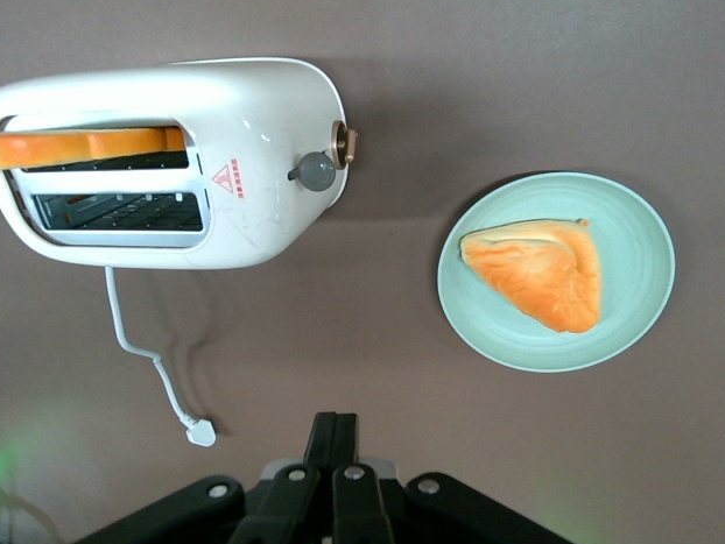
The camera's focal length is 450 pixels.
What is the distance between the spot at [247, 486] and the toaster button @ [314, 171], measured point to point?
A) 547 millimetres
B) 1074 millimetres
A)
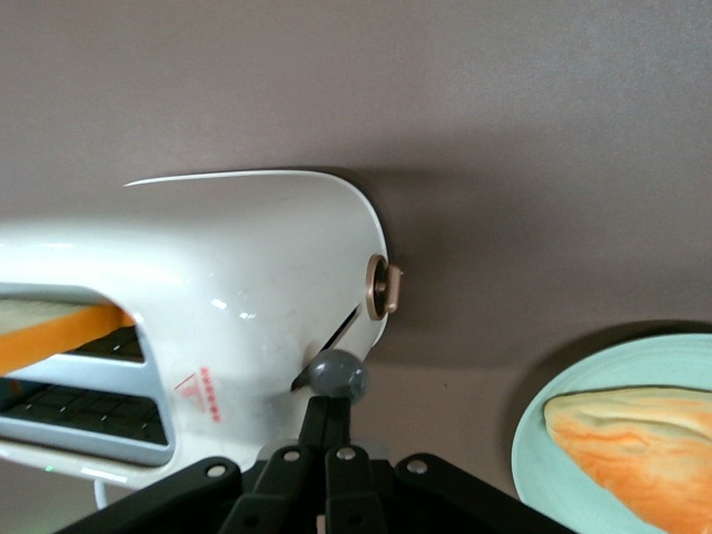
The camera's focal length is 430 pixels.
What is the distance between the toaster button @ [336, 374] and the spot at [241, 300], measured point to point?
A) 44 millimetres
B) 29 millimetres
A)
